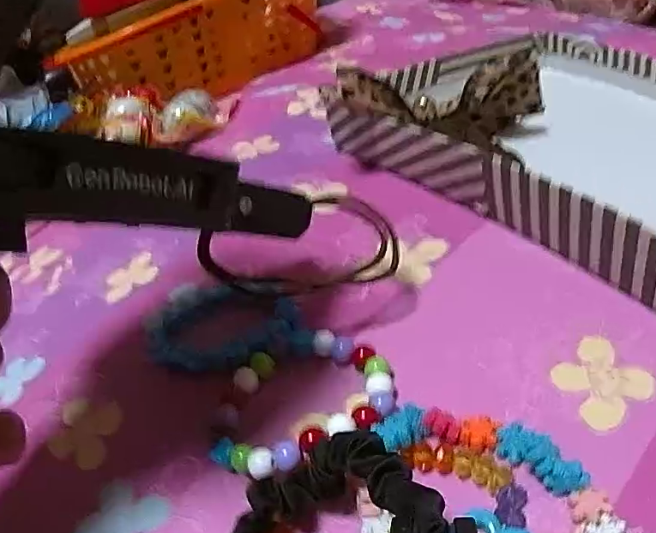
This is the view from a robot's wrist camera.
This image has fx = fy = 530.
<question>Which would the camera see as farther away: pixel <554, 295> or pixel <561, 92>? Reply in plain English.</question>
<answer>Pixel <561, 92>.</answer>
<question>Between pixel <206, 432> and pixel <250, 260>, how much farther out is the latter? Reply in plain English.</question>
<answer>By about 8.6 centimeters.</answer>
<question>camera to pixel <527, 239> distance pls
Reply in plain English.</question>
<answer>Somewhere near 23.7 centimeters.</answer>
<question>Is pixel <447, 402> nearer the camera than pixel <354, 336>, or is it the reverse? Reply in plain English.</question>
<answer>pixel <447, 402></answer>
